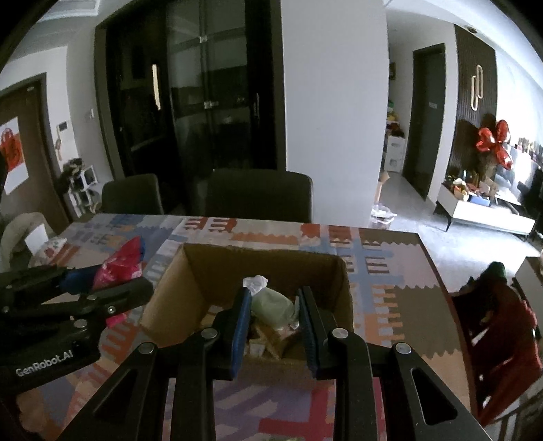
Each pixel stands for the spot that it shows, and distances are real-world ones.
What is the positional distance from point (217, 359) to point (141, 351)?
3.0 centimetres

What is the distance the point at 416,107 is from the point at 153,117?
3347mm

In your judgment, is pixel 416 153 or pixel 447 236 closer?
pixel 447 236

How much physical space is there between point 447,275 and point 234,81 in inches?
83.61

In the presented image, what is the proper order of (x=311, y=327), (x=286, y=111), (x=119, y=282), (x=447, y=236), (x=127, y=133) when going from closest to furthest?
(x=311, y=327)
(x=119, y=282)
(x=286, y=111)
(x=127, y=133)
(x=447, y=236)

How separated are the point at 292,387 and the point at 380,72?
1408mm

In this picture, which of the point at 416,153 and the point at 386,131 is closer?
the point at 416,153

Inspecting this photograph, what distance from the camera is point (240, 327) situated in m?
0.082

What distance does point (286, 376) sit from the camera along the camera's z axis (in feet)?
0.607

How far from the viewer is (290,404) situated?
0.722 feet

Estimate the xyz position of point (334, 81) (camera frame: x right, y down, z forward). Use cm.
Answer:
(34.8, -79.4, 98.3)

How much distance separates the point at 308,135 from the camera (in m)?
1.193

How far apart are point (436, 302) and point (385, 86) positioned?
1.171m

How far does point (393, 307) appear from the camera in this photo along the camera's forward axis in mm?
348

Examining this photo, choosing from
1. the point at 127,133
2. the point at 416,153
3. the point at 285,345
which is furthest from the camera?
the point at 416,153

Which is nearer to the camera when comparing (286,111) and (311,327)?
(311,327)

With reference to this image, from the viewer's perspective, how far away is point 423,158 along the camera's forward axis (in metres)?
2.345

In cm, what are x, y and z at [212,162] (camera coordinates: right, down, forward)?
(-43.6, -43.1, 150.6)

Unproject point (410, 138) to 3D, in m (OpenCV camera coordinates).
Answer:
(2.146, -1.312, 2.631)

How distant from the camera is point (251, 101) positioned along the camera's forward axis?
1.213 metres

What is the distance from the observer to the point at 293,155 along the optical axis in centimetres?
127.8

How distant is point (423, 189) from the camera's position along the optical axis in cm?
237.7

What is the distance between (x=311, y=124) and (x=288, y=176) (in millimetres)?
684
